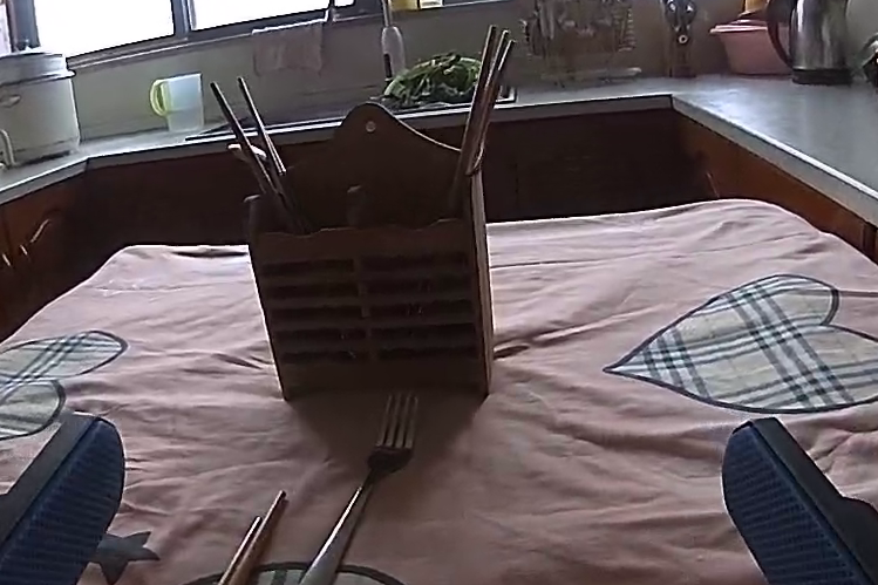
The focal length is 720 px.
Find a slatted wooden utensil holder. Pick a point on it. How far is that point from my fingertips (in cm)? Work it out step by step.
Where the fingertips would meet: at (424, 409), depth ≈ 12.9 cm
Slatted wooden utensil holder: at (372, 300), depth ≈ 45.0 cm
Ahead = object depth - fingertip depth = 45.0 - 12.9 = 32.1 cm
Right of the fingertips ≈ -3.0 cm
Down from the fingertips ≈ 2.0 cm
Total distance = sqrt(ahead^2 + right^2 + down^2) = sqrt(32.1^2 + (-3.0)^2 + 2.0^2) = 32.3 cm
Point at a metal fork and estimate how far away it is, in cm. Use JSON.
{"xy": [360, 503], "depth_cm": 34.6}
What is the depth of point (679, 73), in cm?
182.2
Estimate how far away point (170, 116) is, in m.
1.981
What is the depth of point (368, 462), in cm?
38.6
